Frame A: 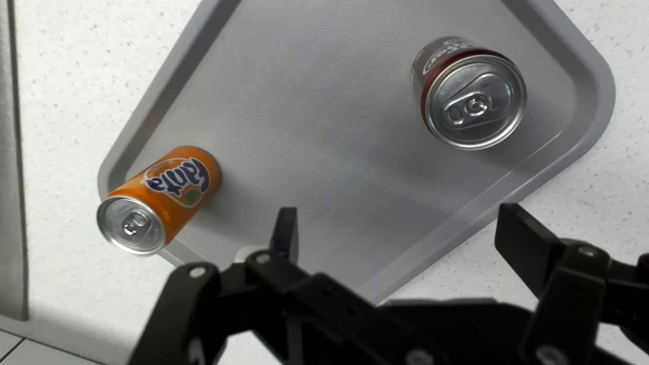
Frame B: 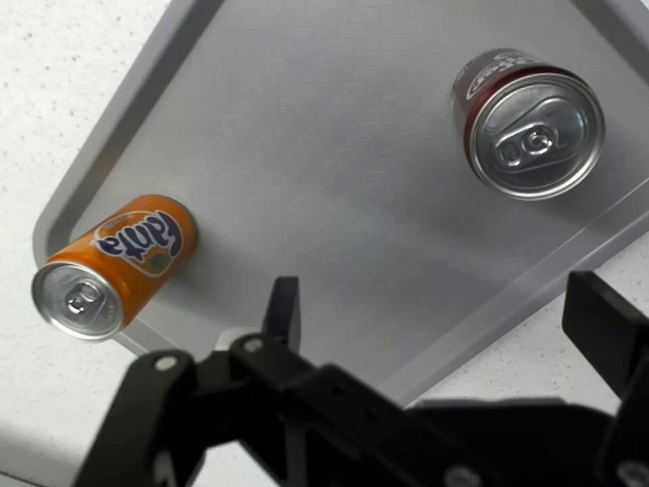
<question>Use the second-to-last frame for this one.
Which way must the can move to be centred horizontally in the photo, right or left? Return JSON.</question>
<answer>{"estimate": "right"}</answer>
